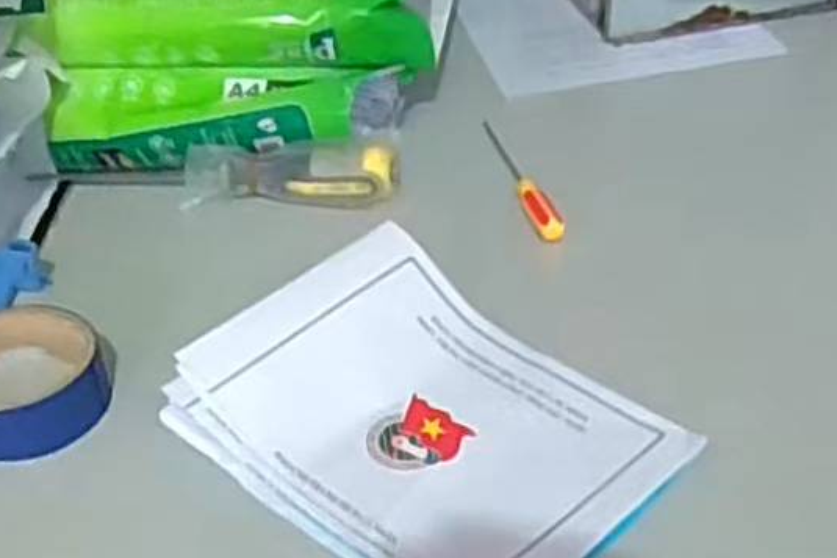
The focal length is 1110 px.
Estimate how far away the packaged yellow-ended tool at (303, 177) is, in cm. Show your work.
Edges: (184, 173), (398, 173)
Actual span across the line of sight ≈ 13.7 cm
Span in the image = 398 - 184 = 214 px
Depth = focal length × actual span / span in the image = 1110 × 13.7 / 214 = 71.1 cm
